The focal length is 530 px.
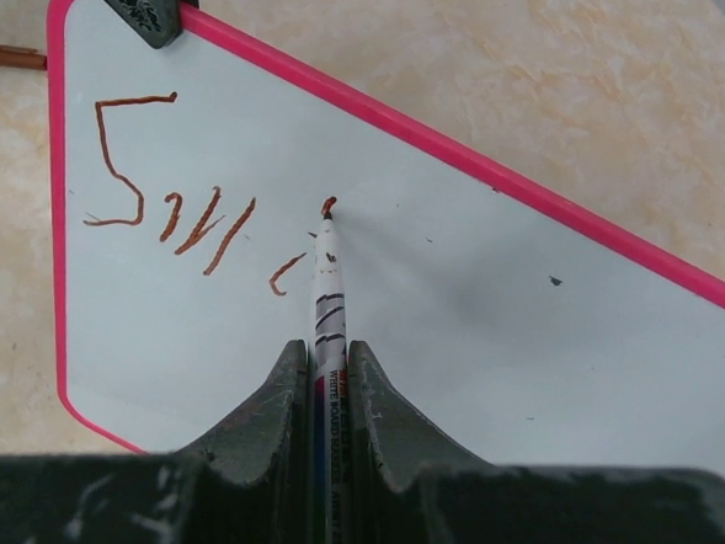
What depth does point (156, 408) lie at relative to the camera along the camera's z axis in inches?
11.72

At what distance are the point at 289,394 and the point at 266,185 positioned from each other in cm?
10.6

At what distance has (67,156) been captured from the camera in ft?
0.679

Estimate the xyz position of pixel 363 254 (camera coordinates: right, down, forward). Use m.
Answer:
(0.000, -0.006, 0.193)

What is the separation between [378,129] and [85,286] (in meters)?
0.173

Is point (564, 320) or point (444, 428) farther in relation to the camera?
point (444, 428)

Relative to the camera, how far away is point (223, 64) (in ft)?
0.535

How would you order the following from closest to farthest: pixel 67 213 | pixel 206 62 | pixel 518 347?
1. pixel 206 62
2. pixel 518 347
3. pixel 67 213

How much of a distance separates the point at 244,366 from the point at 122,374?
0.086 m

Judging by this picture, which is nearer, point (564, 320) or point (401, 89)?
point (564, 320)

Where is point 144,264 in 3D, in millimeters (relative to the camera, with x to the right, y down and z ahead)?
(-96, -3, 231)

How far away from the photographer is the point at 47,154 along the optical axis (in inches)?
14.97

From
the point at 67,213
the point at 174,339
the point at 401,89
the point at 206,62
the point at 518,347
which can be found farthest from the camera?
the point at 401,89

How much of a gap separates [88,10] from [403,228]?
0.122 metres

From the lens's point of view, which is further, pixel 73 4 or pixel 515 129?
pixel 515 129

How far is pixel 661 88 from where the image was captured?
425 mm

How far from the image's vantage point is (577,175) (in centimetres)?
40.9

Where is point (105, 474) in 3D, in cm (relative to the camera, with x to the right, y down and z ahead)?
(-1.6, 1.3, 3.3)

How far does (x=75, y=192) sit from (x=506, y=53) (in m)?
0.335

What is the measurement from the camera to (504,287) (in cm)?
18.3

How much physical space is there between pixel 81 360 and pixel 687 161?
45.0cm

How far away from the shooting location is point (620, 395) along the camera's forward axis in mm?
196

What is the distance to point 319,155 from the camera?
17.3 cm
